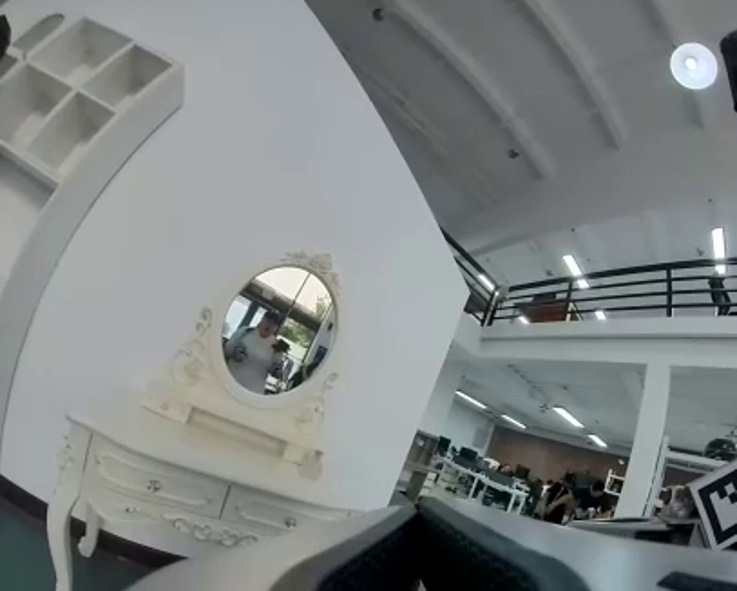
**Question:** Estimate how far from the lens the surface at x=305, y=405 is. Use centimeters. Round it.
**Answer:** 114 centimeters.

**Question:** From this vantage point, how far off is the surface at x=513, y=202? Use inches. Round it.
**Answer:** 194 inches.

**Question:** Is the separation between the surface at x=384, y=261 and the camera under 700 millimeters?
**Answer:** No.

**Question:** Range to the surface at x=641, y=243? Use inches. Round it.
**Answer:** 144 inches.

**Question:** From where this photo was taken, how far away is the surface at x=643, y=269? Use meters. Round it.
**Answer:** 2.41 meters.

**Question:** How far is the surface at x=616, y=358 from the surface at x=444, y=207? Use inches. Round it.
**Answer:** 187 inches.

